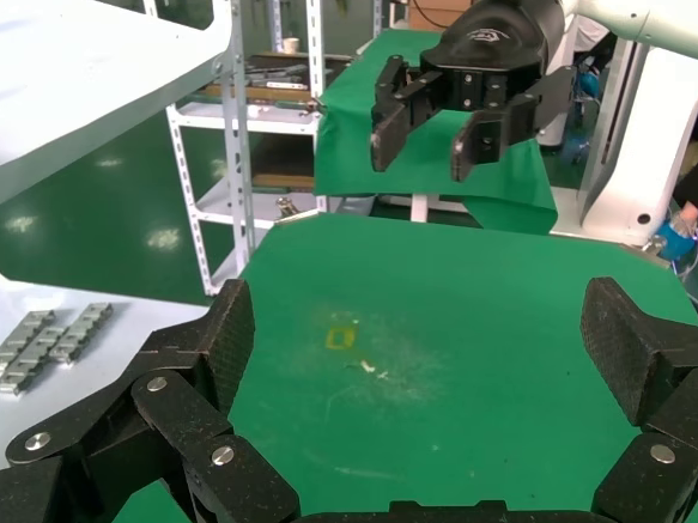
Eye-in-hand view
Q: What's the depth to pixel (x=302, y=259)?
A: It's about 0.734 m away.
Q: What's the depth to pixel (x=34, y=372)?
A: It's about 0.708 m away.
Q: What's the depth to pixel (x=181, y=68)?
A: It's about 0.522 m away.
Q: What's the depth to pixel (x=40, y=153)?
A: It's about 0.351 m away.
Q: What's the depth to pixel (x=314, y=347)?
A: It's about 0.590 m away.
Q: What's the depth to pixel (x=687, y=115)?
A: It's about 1.760 m away.
